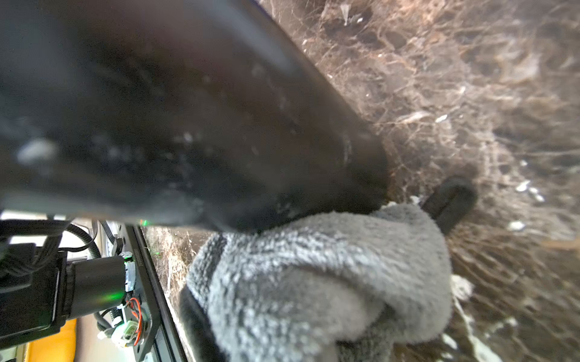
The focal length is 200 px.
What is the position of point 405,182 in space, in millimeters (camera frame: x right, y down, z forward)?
(56, 1, 96)

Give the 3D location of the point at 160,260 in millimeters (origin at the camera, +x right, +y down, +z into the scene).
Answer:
(-164, 96, 259)

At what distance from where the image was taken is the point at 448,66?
91mm

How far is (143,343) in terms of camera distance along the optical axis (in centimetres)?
23.5

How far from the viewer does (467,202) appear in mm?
81

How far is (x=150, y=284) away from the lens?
10.21 inches

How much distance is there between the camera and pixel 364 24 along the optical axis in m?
0.12

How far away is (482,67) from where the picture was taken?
0.08 meters

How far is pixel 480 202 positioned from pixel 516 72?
0.05 meters

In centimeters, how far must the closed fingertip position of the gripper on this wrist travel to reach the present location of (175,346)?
19.9

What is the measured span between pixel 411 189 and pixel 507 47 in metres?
0.06

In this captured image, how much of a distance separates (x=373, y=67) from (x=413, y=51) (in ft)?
0.06

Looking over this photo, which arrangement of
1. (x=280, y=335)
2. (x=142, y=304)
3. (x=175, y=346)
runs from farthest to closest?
(x=142, y=304) > (x=175, y=346) > (x=280, y=335)

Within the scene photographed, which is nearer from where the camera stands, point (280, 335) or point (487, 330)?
point (280, 335)

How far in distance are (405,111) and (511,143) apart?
4.0cm

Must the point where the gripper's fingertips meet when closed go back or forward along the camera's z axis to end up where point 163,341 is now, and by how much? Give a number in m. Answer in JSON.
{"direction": "forward", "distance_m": 0.129}

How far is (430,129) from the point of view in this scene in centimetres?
9.2

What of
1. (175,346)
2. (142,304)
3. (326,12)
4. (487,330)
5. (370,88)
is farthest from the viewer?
(142,304)

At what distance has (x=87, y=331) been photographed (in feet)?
1.44

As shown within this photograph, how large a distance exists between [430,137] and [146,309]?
0.32m

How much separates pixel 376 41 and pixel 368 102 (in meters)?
0.03

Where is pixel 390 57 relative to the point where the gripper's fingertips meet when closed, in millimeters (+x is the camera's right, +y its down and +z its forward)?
(53, -111, 12)

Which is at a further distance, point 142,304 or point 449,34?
point 142,304

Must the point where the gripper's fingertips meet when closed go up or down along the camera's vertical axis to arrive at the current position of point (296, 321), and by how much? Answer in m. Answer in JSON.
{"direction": "up", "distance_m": 0.020}

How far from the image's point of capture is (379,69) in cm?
11.0

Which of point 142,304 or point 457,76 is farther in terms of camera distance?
point 142,304

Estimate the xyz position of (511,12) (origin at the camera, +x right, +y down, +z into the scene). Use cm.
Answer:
(8.8, -6.2, 8.0)
